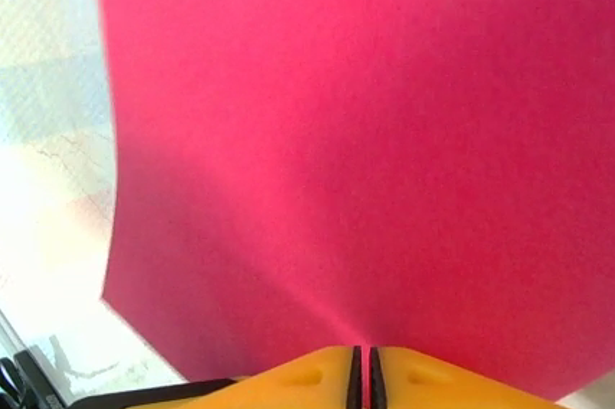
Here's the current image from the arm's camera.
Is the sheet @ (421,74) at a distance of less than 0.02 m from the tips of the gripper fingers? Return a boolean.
false
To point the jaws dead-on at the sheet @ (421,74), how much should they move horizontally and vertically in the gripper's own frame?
0.009 m right, then 0.044 m up
